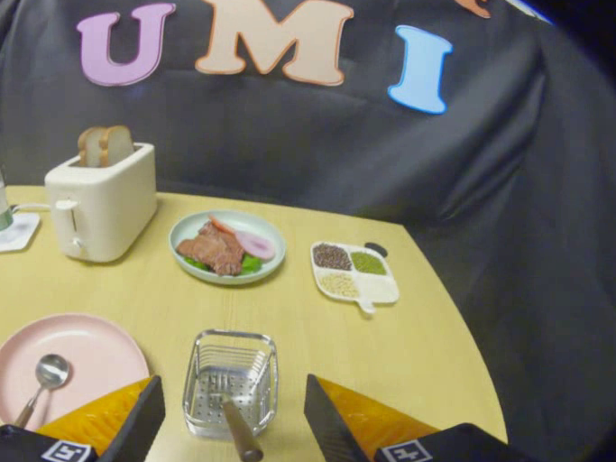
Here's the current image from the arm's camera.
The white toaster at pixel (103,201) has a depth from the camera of 13.4 inches.
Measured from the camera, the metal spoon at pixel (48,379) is 7.3 inches away.
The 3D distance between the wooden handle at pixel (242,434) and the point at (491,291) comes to 37.9 inches.
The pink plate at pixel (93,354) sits 9.7 inches from the camera.
